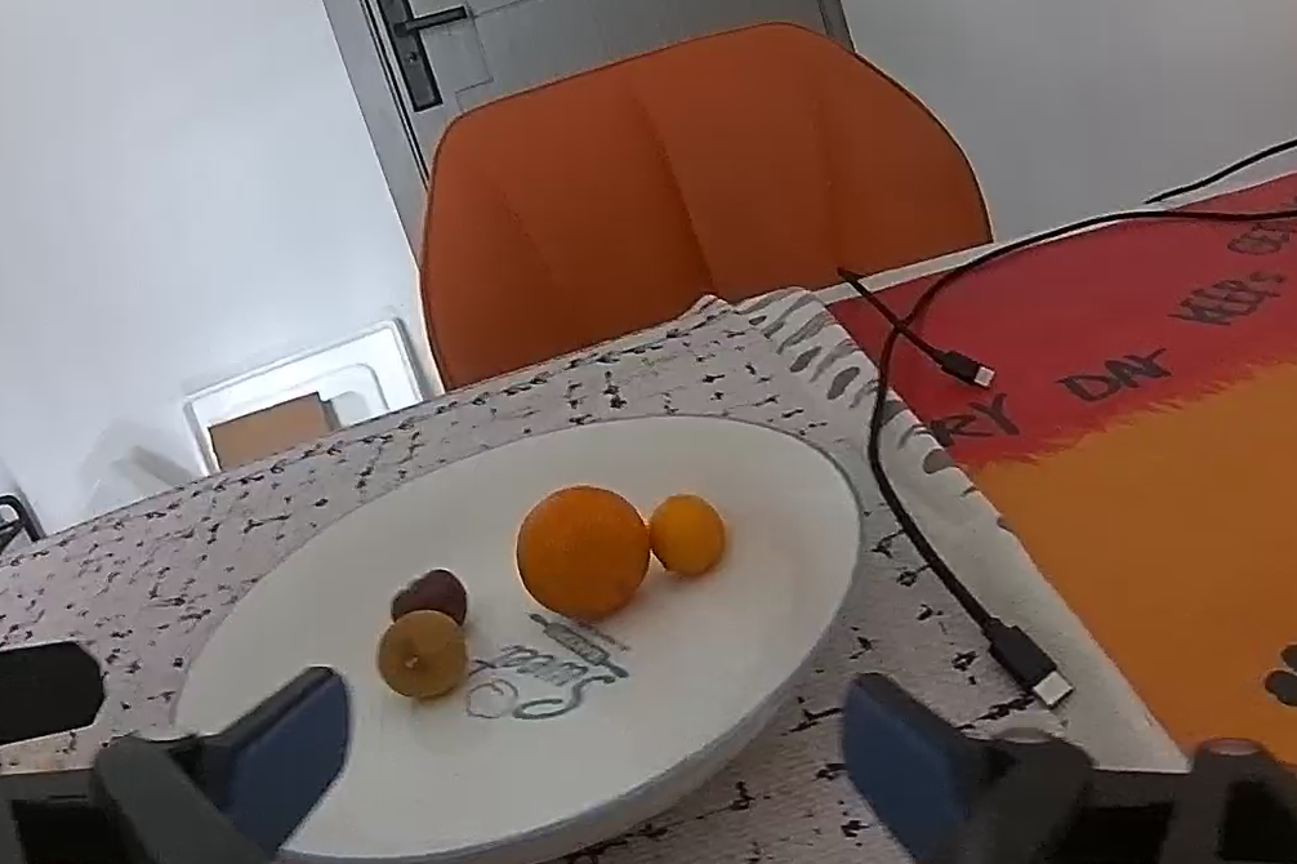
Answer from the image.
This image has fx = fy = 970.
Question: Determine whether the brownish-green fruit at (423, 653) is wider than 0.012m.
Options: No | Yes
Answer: Yes

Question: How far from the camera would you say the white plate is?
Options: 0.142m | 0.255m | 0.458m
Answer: 0.255m

